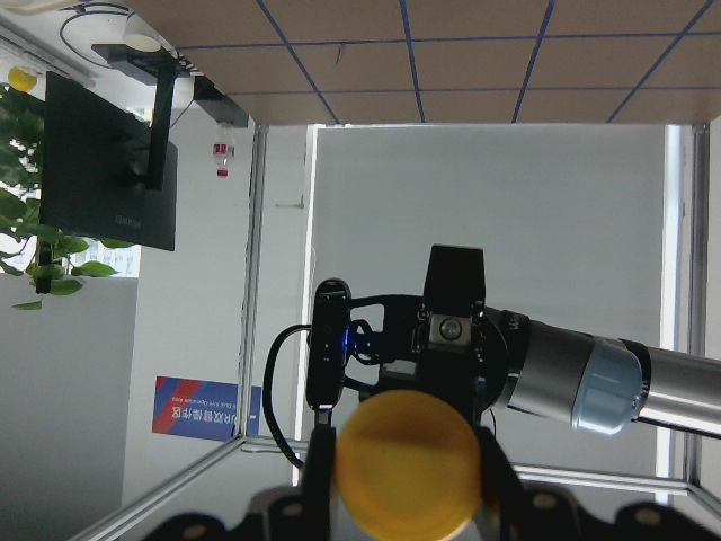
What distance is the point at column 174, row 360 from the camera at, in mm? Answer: It's roughly 2721 mm from the lens.
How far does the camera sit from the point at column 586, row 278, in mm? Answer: Looks like 2458 mm.
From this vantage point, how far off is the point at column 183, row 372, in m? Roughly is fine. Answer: The point at column 183, row 372 sits about 2.71 m away.
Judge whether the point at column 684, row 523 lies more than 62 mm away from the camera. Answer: Yes.
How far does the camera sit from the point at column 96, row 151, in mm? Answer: The point at column 96, row 151 sits about 1174 mm away.
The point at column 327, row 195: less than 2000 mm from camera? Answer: No.
